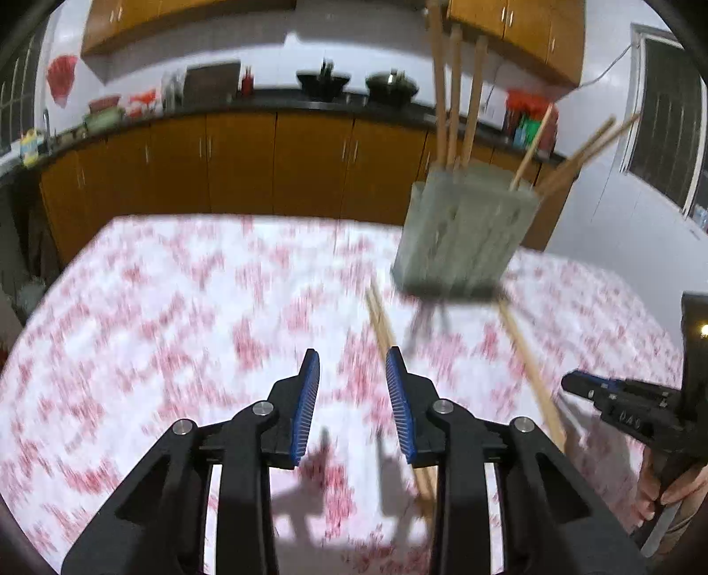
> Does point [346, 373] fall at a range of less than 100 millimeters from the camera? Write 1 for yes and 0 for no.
0
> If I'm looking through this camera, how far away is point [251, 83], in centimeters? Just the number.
132.5
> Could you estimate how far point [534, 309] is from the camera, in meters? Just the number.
0.315
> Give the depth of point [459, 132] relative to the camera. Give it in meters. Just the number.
1.195
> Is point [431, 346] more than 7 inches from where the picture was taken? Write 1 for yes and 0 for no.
1
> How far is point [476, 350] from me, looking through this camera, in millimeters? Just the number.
246
